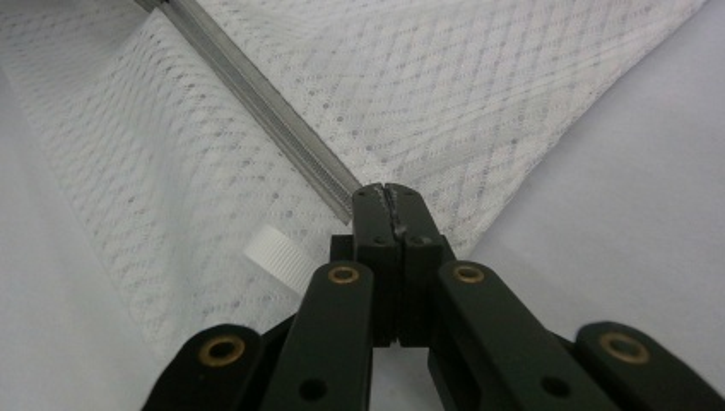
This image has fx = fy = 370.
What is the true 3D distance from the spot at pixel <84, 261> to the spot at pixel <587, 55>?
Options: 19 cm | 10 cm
19 cm
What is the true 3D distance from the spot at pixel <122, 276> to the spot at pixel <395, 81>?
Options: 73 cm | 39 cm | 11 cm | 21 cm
11 cm
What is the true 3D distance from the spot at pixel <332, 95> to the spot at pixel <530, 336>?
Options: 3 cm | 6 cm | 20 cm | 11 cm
11 cm
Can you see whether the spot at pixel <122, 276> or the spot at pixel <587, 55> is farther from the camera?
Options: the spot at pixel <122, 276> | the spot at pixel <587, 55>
the spot at pixel <587, 55>
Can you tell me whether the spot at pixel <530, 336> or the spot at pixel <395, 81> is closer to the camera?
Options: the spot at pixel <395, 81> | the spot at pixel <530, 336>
the spot at pixel <530, 336>
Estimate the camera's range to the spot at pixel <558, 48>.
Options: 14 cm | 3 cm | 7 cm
14 cm
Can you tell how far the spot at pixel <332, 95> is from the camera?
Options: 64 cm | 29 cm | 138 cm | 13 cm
13 cm
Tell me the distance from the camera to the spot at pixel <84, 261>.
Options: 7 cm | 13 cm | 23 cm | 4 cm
13 cm
